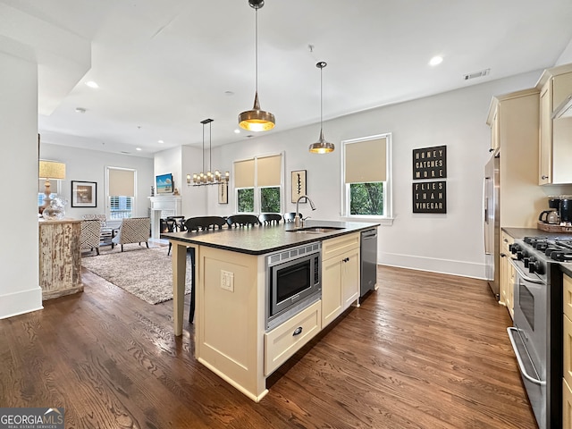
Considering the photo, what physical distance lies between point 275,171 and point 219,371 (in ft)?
18.1

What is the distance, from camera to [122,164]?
9109 millimetres

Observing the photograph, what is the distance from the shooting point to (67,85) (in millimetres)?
3537

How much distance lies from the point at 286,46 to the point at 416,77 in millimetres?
2058

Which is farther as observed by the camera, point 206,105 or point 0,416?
point 206,105

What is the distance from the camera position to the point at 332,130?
225 inches

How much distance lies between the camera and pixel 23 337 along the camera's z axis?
230 cm

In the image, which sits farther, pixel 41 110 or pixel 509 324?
pixel 41 110

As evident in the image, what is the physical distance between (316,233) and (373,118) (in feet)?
12.1

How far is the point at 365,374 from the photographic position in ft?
6.05

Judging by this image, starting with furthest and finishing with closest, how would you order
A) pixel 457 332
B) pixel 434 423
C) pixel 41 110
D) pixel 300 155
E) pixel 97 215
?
pixel 97 215 → pixel 300 155 → pixel 41 110 → pixel 457 332 → pixel 434 423

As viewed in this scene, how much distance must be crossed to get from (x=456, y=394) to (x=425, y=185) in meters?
3.61

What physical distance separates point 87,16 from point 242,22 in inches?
57.9

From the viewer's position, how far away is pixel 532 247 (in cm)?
171

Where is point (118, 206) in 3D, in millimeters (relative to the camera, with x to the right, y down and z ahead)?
(-5848, -296, 9117)

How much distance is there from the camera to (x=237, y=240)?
1.94 metres

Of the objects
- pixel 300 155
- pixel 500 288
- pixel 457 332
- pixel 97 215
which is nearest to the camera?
pixel 457 332

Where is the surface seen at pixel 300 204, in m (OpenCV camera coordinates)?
(0.35, -0.25, 6.27)

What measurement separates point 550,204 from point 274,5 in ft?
11.2

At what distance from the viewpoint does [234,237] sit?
217 cm

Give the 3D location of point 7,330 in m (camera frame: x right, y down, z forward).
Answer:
(-2.59, 1.08, 2.43)

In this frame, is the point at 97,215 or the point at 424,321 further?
the point at 97,215

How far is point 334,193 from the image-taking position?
5711 millimetres
